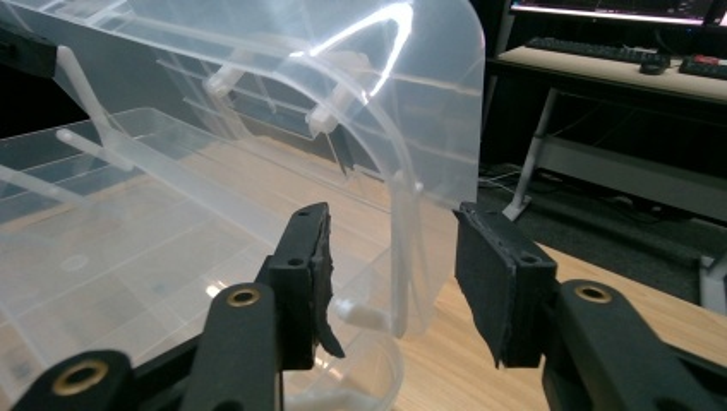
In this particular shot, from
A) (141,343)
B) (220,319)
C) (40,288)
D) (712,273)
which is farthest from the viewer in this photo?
(712,273)

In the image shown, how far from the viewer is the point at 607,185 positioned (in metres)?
1.533

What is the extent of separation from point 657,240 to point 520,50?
1.096 meters

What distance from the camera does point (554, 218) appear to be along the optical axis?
173.3 centimetres

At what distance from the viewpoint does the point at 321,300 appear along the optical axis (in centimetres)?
8.0

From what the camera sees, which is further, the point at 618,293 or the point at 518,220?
the point at 518,220

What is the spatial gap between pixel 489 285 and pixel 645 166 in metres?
1.733

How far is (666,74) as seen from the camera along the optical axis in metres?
1.044

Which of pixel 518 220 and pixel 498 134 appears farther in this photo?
pixel 498 134

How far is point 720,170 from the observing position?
1.517 meters

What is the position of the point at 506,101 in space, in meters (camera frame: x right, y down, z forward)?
(0.756, -0.545, 1.954)

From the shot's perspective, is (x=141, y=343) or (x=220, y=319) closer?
(x=220, y=319)

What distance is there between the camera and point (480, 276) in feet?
0.279

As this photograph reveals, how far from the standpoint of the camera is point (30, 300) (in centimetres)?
27.6

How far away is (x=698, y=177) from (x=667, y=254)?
1.219 ft

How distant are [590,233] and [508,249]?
73.28 inches

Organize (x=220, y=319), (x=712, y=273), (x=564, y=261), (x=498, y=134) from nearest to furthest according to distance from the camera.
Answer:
1. (x=220, y=319)
2. (x=564, y=261)
3. (x=712, y=273)
4. (x=498, y=134)

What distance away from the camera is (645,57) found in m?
1.143

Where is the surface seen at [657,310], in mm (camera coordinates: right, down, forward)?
(330, 118, 413)

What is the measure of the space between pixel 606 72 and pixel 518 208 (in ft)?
2.669

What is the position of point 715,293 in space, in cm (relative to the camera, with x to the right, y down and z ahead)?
(126.2, 31.6, 132.5)

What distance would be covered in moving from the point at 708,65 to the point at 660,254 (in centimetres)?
81.7

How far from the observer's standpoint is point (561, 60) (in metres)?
1.111
